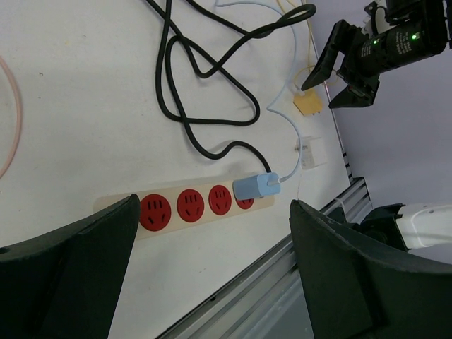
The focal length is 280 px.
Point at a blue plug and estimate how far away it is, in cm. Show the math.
Position in the image: (263, 185)
Edges: (234, 190), (279, 182)
Span in pixels = sqrt((279 - 234)**2 + (190 - 182)**2) = 46 px
True span ~ 5.8 cm
Depth = focal length * true span / span in pixels = 280 * 5.8 / 46 = 35.3 cm
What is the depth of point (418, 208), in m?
0.426
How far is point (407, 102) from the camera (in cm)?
63.6
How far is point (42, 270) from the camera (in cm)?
7.2
